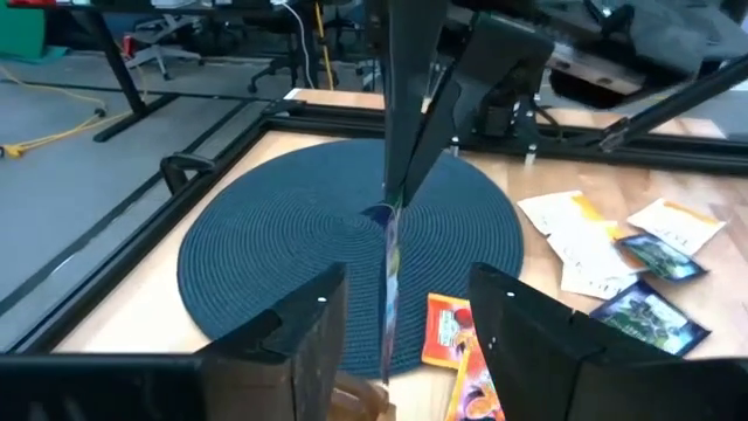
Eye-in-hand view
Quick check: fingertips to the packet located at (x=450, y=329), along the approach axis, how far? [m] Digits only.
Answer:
0.176
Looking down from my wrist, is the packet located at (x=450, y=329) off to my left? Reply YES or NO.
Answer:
NO
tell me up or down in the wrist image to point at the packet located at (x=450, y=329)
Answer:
down
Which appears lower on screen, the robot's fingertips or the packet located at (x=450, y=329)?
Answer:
the packet located at (x=450, y=329)
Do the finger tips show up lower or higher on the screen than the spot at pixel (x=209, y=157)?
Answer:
lower
